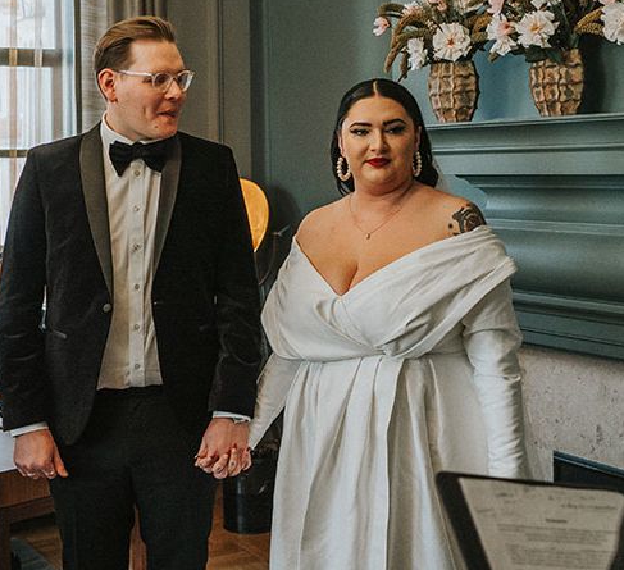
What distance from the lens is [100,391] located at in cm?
237

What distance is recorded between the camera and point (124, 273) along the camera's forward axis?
238 centimetres

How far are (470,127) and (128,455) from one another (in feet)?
4.46

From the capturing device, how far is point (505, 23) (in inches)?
112

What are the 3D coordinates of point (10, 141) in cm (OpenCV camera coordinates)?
(-118, -56, 446)

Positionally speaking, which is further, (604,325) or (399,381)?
(604,325)

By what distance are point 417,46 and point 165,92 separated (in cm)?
101

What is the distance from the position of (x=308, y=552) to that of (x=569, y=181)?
1.20 m

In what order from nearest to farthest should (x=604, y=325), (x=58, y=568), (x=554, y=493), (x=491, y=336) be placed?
(x=554, y=493) → (x=491, y=336) → (x=604, y=325) → (x=58, y=568)

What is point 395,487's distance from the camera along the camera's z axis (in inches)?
92.8

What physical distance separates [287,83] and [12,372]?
8.88 feet

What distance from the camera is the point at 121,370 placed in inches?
93.5

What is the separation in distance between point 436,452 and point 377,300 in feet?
1.16

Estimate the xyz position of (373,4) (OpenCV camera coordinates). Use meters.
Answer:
(0.23, -1.05, 4.25)

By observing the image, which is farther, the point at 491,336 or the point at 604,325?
the point at 604,325

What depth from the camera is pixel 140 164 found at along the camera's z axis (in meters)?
2.41

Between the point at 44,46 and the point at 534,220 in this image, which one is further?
the point at 44,46

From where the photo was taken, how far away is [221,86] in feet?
16.4

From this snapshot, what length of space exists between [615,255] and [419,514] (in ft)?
2.99

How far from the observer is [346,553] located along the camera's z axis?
238cm

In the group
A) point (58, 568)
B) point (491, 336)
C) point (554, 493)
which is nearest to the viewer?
point (554, 493)

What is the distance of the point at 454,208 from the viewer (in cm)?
239

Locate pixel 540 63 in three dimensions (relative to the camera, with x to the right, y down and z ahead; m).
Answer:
(0.58, -0.56, 2.87)
